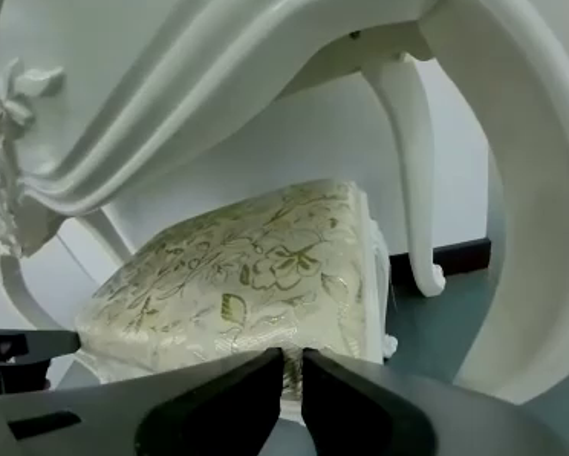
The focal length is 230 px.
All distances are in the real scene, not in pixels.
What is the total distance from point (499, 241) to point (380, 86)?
0.537 metres

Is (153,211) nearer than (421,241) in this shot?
No

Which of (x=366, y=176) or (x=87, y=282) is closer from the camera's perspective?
(x=366, y=176)

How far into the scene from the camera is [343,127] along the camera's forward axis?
0.469 metres

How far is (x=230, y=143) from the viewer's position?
540 millimetres

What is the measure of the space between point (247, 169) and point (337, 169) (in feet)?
0.734

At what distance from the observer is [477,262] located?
1.704ft

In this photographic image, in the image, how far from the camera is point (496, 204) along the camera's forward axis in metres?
0.484

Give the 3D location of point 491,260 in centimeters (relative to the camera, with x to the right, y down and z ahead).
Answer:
(57.3, 9.0, 50.1)

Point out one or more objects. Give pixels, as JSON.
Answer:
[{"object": "stool", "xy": [247, 271]}]

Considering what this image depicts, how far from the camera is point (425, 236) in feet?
1.480

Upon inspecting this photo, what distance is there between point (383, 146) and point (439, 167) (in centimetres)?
17.3

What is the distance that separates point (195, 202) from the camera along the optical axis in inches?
25.93

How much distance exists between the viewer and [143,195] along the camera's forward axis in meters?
0.672

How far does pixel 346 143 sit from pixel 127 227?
778 millimetres

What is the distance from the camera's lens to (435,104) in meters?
0.434

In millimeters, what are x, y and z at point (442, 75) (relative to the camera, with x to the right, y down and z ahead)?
(345, -339, 392)

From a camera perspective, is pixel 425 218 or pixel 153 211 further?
pixel 153 211
